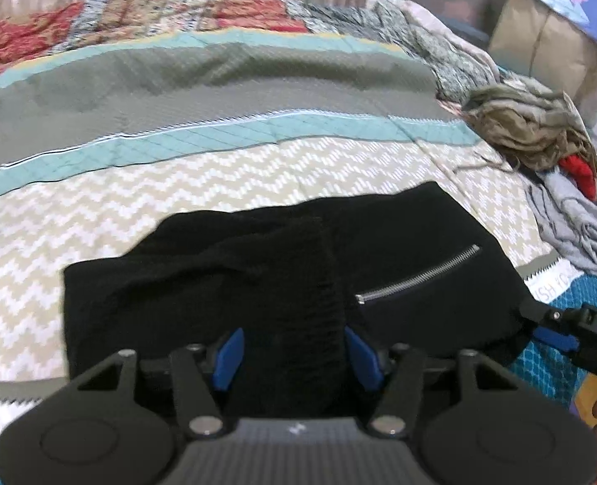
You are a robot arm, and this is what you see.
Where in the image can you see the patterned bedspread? (165, 195)
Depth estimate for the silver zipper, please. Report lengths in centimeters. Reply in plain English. The distance between the lens and the silver zipper is 23.9 centimetres.
